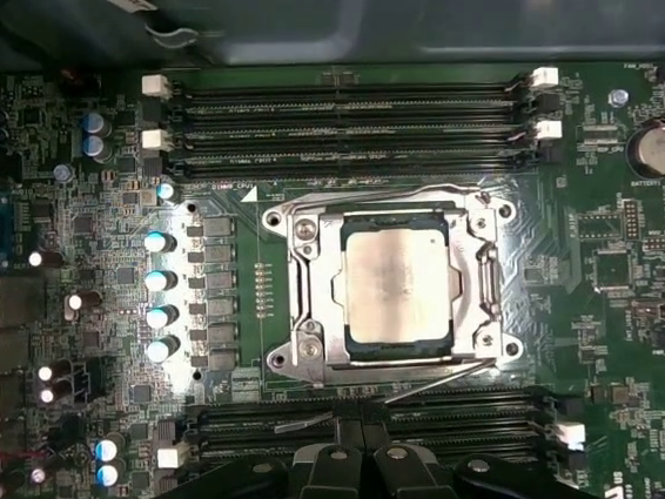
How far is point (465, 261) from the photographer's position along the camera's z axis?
0.607 feet

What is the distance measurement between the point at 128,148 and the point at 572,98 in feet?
0.613

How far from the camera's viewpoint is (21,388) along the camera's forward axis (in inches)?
7.05

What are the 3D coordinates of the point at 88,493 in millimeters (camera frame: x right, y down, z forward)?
(-96, 96, 182)

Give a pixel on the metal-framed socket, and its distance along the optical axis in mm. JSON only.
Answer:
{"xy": [310, 296], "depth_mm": 183}

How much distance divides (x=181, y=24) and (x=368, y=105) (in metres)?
0.077

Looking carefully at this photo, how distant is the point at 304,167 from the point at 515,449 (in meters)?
0.141

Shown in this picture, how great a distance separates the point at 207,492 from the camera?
3.84 inches

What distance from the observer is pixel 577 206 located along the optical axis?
0.639ft

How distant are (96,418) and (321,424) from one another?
0.089 m

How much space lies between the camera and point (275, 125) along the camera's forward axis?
0.614 ft

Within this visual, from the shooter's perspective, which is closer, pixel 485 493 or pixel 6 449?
pixel 485 493

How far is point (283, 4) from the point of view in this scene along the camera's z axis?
0.504 feet

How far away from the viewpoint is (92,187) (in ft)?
0.607

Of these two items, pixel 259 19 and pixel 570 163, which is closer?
pixel 259 19

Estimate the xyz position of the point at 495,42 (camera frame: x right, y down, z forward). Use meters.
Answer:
(0.064, -0.082, 0.182)

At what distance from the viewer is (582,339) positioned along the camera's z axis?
193 millimetres

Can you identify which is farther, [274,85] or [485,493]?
[274,85]
